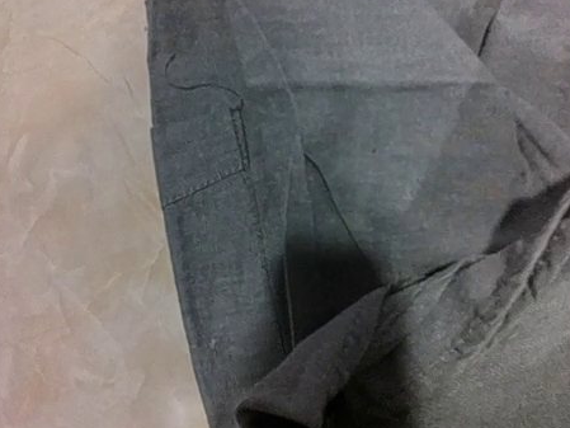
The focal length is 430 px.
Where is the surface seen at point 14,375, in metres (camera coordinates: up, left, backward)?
(-0.072, 0.118, -0.156)

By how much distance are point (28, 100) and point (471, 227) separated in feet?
0.636

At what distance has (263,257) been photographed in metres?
0.145

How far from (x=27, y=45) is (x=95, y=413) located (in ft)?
0.558

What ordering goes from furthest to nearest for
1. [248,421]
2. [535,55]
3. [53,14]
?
1. [53,14]
2. [535,55]
3. [248,421]

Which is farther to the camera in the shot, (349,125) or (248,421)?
(349,125)

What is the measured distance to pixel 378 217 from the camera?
0.455 ft

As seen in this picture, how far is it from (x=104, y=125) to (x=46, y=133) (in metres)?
0.030

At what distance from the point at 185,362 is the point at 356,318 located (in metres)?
0.070

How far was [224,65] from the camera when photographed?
0.481 ft

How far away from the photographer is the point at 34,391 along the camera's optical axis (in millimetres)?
155

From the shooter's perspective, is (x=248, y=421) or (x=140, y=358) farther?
(x=140, y=358)

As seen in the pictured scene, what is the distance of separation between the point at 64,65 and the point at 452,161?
0.169m

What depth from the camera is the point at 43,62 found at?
0.173m

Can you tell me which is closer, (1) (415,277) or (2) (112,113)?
(1) (415,277)

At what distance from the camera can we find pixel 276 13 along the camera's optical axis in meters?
0.129

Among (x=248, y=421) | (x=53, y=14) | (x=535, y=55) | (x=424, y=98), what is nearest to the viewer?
(x=248, y=421)

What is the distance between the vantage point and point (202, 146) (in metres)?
0.147

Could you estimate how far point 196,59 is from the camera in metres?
0.148

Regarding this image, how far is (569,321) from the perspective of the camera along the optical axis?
5.73 inches

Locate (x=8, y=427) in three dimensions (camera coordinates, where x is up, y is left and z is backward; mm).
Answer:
(-97, 125, -153)

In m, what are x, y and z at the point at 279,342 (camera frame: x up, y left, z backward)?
(-0.043, 0.002, -0.141)

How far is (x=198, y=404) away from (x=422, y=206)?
0.110 metres
